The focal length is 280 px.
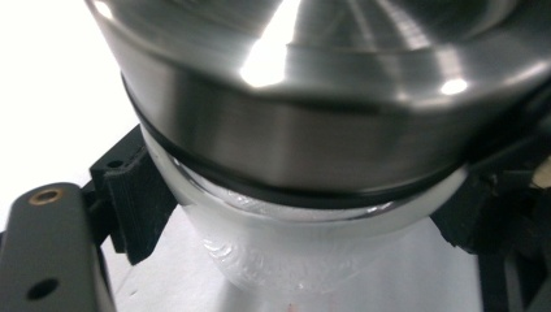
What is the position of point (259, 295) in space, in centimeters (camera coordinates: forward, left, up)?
(15.8, 0.9, -7.8)

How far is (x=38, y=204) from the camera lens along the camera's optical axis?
0.211ft

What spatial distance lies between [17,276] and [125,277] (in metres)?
0.127

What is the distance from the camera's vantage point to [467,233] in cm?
7.7

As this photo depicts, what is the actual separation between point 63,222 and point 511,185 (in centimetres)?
10.5

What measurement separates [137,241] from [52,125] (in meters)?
0.203

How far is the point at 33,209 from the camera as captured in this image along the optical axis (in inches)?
2.47

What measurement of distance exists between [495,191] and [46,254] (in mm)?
101

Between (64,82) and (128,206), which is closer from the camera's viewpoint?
(128,206)

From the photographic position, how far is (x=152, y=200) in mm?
83

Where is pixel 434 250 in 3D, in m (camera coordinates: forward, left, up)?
(0.187, -0.106, -0.063)

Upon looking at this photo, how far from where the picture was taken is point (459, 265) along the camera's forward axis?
0.600 ft

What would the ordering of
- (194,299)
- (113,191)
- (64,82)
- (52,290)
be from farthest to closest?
1. (64,82)
2. (194,299)
3. (113,191)
4. (52,290)

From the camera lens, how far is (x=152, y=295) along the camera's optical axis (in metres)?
0.155

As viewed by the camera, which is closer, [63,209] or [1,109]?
[63,209]

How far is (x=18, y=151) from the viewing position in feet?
0.667

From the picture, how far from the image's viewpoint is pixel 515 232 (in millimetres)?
70
